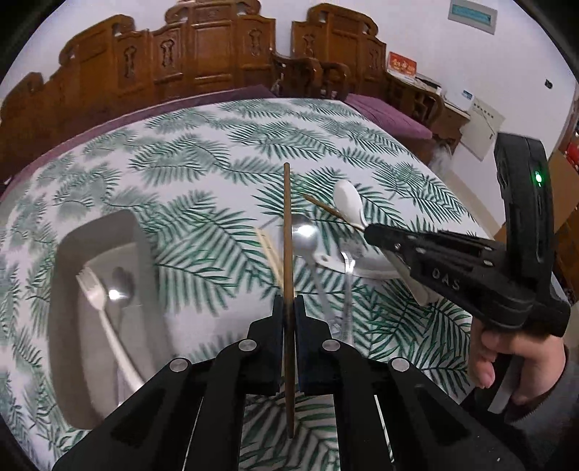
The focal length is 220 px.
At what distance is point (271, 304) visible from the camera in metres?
0.207

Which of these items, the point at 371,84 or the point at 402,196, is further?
the point at 371,84

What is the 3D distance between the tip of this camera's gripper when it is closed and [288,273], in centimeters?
2.0

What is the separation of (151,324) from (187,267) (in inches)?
2.88

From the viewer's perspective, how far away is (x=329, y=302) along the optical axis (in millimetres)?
215

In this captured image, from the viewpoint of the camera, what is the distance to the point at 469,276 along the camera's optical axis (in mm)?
88

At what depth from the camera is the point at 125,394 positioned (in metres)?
0.128

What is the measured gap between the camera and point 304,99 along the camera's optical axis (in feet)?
1.978

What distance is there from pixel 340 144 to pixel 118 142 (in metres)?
0.531

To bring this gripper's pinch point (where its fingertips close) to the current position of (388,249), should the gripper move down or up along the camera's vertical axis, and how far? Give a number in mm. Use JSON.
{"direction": "up", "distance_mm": 32}

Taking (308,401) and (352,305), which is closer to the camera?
(308,401)

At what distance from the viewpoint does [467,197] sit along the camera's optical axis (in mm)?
1322

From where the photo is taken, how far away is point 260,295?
21.3 cm

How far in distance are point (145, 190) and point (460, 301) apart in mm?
389

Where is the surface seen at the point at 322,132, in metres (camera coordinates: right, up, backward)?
(0.075, 0.255, -0.448)

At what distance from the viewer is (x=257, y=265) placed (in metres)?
0.232

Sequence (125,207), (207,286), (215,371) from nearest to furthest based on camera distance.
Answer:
1. (215,371)
2. (207,286)
3. (125,207)

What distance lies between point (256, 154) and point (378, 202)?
8.63 inches

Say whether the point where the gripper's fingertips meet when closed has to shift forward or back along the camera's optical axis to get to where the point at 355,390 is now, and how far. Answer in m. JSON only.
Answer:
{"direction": "back", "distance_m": 0.073}

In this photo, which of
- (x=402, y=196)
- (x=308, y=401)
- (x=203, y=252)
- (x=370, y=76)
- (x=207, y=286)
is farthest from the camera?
(x=370, y=76)

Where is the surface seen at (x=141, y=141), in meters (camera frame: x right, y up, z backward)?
(-0.335, 0.238, -0.382)

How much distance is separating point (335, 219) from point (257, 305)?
153 mm

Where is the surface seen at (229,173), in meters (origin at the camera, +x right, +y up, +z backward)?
(-0.092, 0.113, -0.323)

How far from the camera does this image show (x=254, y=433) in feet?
0.438

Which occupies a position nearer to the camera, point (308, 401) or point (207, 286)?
point (308, 401)

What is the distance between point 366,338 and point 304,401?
0.085m

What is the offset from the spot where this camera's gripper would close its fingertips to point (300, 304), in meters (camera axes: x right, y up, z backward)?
(0.006, 0.005, 0.019)
